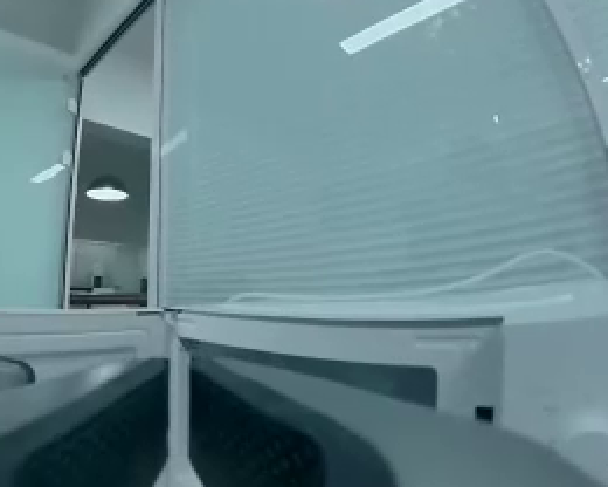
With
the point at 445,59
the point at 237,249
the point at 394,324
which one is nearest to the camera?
the point at 394,324

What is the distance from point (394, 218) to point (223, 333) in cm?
42.5

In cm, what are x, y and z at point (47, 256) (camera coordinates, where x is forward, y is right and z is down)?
(151.1, -130.6, 10.6)

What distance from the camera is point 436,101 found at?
2.120ft

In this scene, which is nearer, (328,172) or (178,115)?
(328,172)

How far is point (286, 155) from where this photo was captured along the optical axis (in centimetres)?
82.4

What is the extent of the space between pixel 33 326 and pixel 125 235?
1500 mm

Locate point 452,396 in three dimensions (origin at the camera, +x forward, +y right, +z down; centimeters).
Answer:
(25.7, 10.9, 10.7)

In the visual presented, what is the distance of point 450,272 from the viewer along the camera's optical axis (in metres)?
0.630

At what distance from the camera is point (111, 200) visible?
1703 millimetres

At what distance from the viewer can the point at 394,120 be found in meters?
0.690

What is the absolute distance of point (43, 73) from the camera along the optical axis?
5.048 ft

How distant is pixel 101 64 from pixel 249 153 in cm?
144.6

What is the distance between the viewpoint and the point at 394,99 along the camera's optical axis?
690 mm

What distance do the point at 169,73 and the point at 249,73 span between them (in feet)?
1.355

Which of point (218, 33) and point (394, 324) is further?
point (218, 33)

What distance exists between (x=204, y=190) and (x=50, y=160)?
4.216 feet

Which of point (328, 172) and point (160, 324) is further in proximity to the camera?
point (328, 172)

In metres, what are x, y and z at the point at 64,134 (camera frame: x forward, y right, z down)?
(1.636, -1.350, -0.624)

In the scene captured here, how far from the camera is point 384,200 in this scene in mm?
697

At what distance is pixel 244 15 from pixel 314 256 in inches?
28.92

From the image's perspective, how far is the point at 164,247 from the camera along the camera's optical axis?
1.037m

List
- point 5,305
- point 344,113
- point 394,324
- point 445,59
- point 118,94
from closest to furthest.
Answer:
point 394,324
point 445,59
point 344,113
point 5,305
point 118,94
